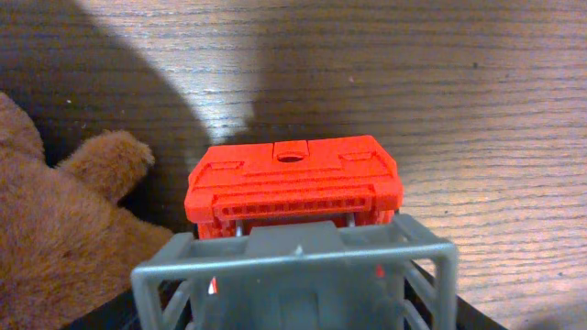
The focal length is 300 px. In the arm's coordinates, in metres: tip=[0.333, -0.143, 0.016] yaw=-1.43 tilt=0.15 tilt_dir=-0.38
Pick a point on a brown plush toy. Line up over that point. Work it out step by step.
Brown plush toy: pixel (76, 242)
Spot straight below the gripper: (285, 226)
Error right in the image ≈ -0.058 m
Error up in the image ≈ 0.018 m, ignoring height (the point only appears below the landing spot because of the viewpoint)
Image right, in the arm's axes = (cos(yaw), sin(yaw)) = (cos(-1.43), sin(-1.43)) = (0.140, -0.990)
Image up, in the arm's axes = (-sin(yaw), cos(yaw)) = (0.990, 0.140)
Move = error right * image right + error up * image up = -0.058 * (0.140, -0.990) + 0.018 * (0.990, 0.140) = (0.010, 0.060) m
New position = tip + move = (0.333, -0.143) + (0.010, 0.060) = (0.343, -0.083) m
Distance to move = sqrt(0.010^2 + 0.060^2) = 0.061 m
Already lined up (within 0.02 m)? 0.061 >= 0.02, so no
